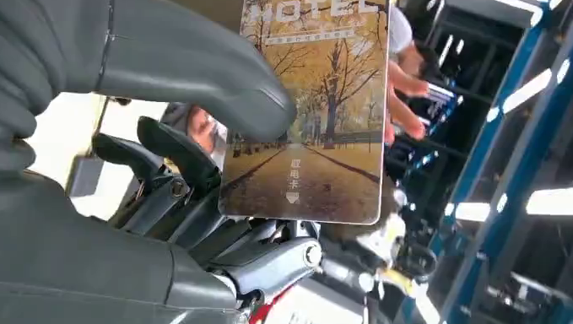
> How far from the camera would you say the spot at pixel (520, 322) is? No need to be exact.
1.9 metres
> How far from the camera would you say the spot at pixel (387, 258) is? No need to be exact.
2.0 metres
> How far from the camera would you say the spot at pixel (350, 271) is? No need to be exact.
2.0 metres
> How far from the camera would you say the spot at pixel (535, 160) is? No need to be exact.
3.5 metres
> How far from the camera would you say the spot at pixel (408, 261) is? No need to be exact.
2.1 metres
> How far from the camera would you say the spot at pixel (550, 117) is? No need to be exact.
3.5 metres
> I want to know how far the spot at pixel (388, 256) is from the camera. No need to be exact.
2.0 metres
